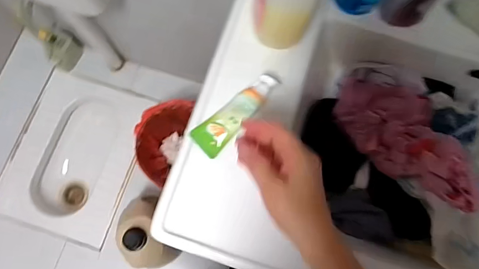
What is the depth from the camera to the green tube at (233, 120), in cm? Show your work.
Edge pixels: (199, 147), (278, 77)
Actual size across the line of sight ≈ 13.6 cm
Size in pixels = sqrt((278 - 199)^2 + (147 - 77)^2) = 106 px
Focal length ≈ 350 px
Depth = focal length * actual size / size in pixels = 350 * 13.6 / 106 = 44.9 cm
